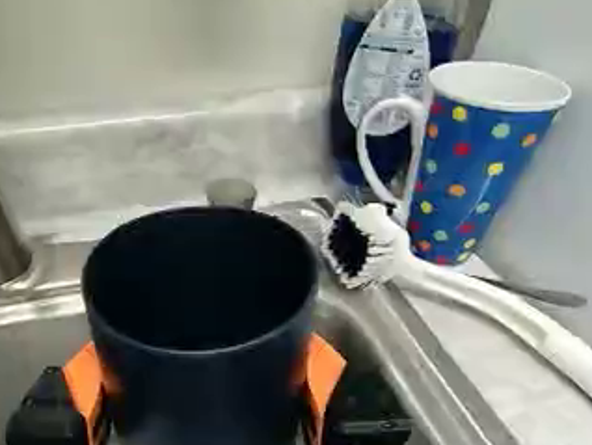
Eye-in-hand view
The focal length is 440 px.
depth diff the point at [293, 183] - the point at [399, 110] (mm): 114
the point at [369, 134] camera range (mm): 392
distance between the point at [293, 183] and the point at [134, 0] (mm): 223
the point at [8, 282] distance to camera (mm): 304
